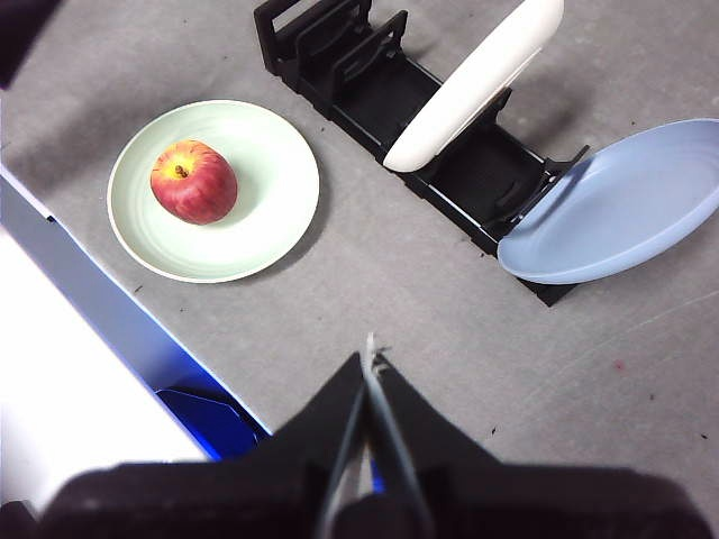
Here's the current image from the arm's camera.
**Question:** how far away is the apple located at (193, 183) from the camera in this shot
a: 0.442 m b: 0.824 m
**Answer:** a

**Question:** From where this photo was taken, how far away is the point at (483, 103)?
a: 0.380 m b: 1.017 m c: 0.622 m
**Answer:** a

**Question:** What distance is the table located at (371, 282) from the camera at?
a: 0.217 m b: 0.326 m c: 0.731 m d: 0.488 m
**Answer:** d

**Question:** which is nearer, the plate rack located at (371, 94) or the white plate located at (472, 84)
a: the plate rack b: the white plate
**Answer:** b

**Question:** What's the camera depth reading for the point at (382, 395)?
a: 0.103 m b: 0.174 m
**Answer:** a

**Question:** What is the depth value of the green plate located at (264, 181)?
a: 0.519 m b: 0.346 m c: 0.155 m d: 0.231 m
**Answer:** a

**Question:** What's the depth to the blue plate located at (618, 207)?
a: 0.229 m b: 0.440 m
**Answer:** b

**Question:** Tell me whether the point at (379, 337) is closer to the camera than the point at (388, 477).
a: Yes b: No
**Answer:** b

